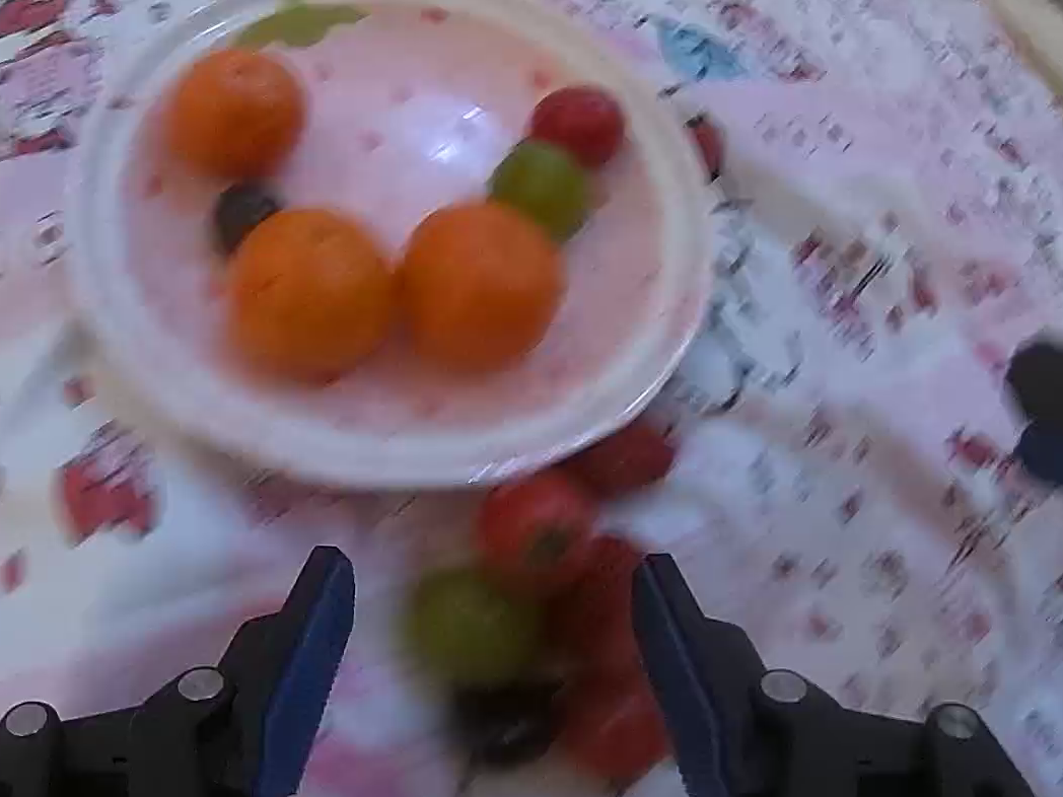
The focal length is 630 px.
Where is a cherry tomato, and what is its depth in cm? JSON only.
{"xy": [538, 526], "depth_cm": 12.8}
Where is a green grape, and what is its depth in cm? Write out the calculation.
Pixel: (540, 187)
Endpoints: (504, 159), (588, 214)
Span in pixels = sqrt((588 - 504)^2 + (214 - 159)^2) = 100 px
Physical span ≈ 3.1 cm
Depth = focal length * physical span / span in pixels = 630 * 3.1 / 100 = 19.5 cm
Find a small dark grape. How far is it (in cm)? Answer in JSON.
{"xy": [245, 212], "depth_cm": 16.1}
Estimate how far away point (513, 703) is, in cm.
14.0
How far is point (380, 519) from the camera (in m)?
0.155
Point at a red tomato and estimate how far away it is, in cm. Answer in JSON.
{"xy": [578, 126], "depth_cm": 18.9}
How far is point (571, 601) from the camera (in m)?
0.140
